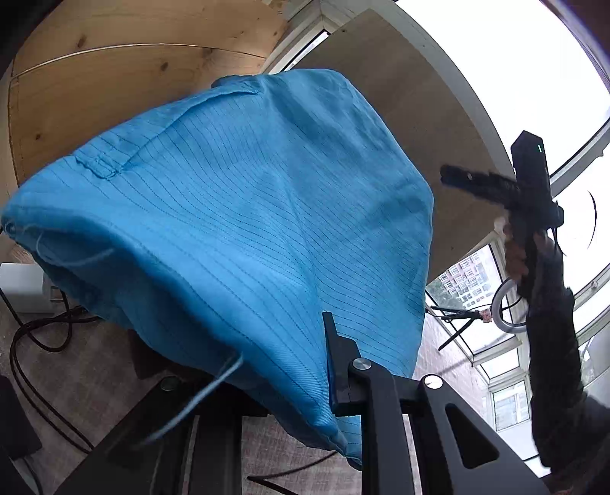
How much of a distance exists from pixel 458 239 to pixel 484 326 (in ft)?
2.77

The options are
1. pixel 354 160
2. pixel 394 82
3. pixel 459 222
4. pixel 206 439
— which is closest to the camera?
pixel 206 439

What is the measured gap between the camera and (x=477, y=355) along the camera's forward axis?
975 mm

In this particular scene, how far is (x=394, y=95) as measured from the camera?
0.29 metres

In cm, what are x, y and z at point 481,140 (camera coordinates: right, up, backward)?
(32.7, 21.1, -29.8)

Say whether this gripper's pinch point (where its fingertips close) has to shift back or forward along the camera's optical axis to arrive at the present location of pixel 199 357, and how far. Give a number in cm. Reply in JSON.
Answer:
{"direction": "back", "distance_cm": 7.2}

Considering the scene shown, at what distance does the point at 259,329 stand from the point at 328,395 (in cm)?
3.0

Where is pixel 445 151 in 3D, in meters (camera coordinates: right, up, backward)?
(0.247, 0.182, -0.324)

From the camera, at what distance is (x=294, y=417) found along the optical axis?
0.199ft

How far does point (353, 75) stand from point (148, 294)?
391 mm

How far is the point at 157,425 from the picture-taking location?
0.133ft

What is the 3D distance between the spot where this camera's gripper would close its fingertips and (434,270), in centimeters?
43.0

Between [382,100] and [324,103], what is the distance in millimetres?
201

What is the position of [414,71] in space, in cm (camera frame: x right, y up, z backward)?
(18.1, 30.0, -25.9)

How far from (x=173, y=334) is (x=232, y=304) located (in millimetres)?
23

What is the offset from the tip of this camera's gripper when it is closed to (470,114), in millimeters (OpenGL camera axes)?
(297, 285, -148)

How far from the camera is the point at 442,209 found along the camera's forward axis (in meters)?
0.39

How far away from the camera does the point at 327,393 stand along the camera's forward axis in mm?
60

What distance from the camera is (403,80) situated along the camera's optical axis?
0.893 feet

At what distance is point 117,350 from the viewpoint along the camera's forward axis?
0.13 metres

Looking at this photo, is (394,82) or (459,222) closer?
(394,82)

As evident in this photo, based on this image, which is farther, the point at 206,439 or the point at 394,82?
the point at 394,82

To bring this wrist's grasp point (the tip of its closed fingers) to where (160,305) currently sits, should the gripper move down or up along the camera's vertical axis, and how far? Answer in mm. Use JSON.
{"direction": "up", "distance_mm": 21}

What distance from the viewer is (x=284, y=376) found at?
0.06 metres

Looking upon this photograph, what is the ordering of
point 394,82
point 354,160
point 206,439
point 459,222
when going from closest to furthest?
1. point 206,439
2. point 354,160
3. point 394,82
4. point 459,222

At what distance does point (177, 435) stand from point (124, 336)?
0.506ft

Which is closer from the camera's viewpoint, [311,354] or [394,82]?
[311,354]
